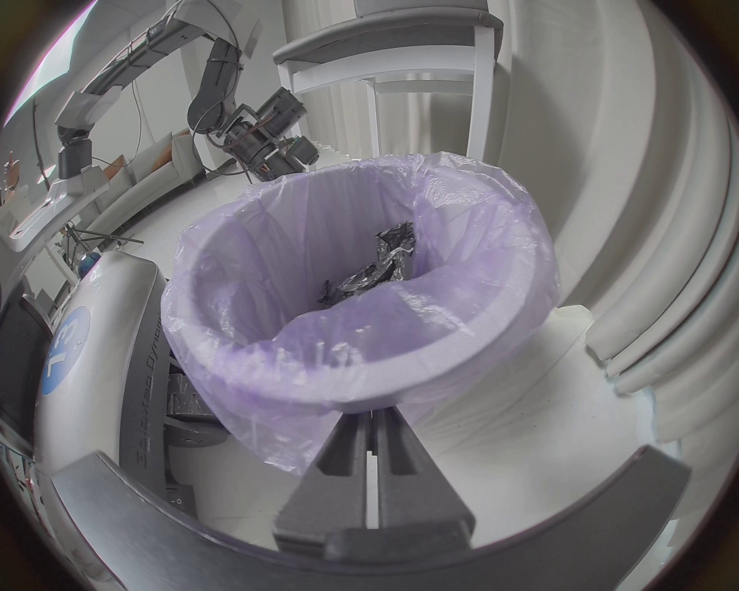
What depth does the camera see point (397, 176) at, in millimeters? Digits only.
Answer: 184
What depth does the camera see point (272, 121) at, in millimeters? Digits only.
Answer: 206
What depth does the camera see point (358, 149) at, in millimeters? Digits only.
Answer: 967
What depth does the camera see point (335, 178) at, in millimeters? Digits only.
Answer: 194
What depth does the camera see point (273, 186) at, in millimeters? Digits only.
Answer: 176
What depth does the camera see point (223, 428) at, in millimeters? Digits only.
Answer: 193
